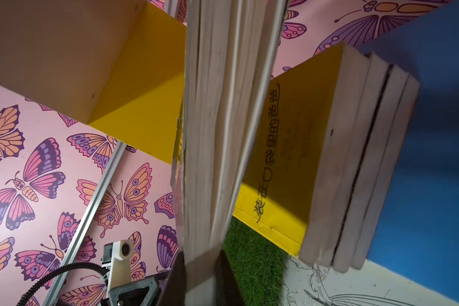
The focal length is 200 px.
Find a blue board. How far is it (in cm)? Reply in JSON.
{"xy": [431, 240], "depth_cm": 11.8}
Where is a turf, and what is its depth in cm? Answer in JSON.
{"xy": [257, 260], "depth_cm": 38.6}
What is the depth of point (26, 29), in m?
0.114
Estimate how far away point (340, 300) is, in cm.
26.9
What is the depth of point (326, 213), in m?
0.131
